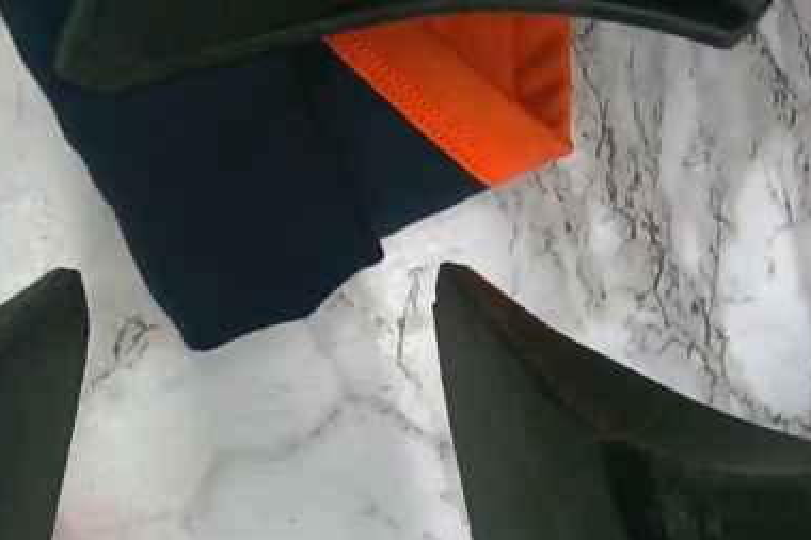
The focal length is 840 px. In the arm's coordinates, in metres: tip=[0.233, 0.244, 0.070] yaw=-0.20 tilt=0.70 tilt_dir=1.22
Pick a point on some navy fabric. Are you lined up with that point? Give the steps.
Navy fabric: at (255, 180)
Going straight down, the gripper lands at: (243, 238)
Error right in the picture: about 0.003 m
Error up in the picture: about 0.013 m
Picture right, in the arm's axes = (cos(yaw), sin(yaw)) = (cos(-0.20), sin(-0.20)) = (0.980, -0.199)
Picture up, in the arm's axes = (-sin(yaw), cos(yaw)) = (0.199, 0.980)
Move = error right * picture right + error up * picture up = 0.003 * (0.980, -0.199) + 0.013 * (0.199, 0.980) = (0.006, 0.012) m
New position = tip + move = (0.233, 0.244) + (0.006, 0.012) = (0.239, 0.256) m
Length of the move = sqrt(0.006^2 + 0.012^2) = 0.013 m
Lined up (within 0.02 m)? 0.013 < 0.02, so yes
